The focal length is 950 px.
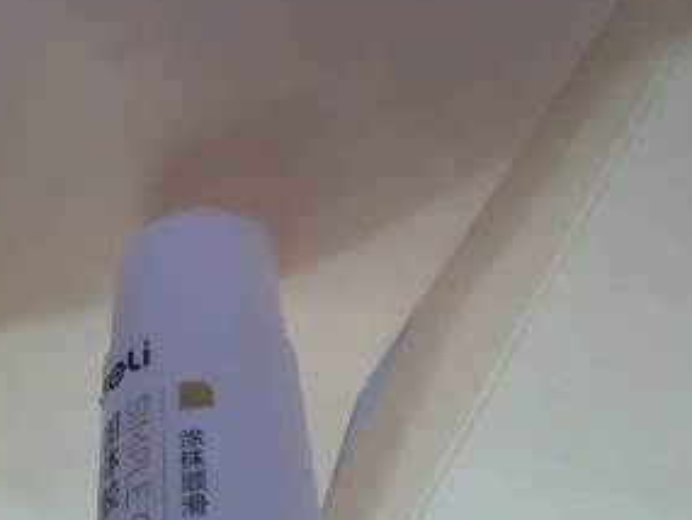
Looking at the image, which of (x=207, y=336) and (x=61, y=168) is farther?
(x=61, y=168)

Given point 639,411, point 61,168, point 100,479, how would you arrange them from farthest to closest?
point 639,411, point 61,168, point 100,479

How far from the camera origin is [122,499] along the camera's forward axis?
9.4cm

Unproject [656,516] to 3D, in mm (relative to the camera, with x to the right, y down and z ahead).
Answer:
(61, 51, 194)

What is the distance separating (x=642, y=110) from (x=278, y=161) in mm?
58

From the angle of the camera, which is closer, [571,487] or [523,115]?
[523,115]

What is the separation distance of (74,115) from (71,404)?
54 mm

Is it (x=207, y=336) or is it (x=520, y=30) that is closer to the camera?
(x=207, y=336)

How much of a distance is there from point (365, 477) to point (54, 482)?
60mm

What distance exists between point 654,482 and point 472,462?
36mm

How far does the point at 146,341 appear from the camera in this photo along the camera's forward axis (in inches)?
4.30

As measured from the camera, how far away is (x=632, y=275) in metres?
0.171

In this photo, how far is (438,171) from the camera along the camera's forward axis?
159 mm

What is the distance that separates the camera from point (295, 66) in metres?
0.149

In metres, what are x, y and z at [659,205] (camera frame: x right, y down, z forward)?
(0.051, -0.009, 0.166)

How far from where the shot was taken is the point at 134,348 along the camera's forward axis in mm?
110

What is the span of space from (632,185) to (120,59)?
0.086 meters

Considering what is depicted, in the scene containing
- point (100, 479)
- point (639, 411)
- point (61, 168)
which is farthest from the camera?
point (639, 411)

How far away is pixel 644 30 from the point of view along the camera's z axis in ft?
0.506

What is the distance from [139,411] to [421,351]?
0.263ft

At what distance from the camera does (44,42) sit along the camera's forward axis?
0.143 meters

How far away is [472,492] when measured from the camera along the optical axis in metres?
0.187

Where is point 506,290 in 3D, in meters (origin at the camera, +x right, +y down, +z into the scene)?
(0.027, 0.006, 0.170)
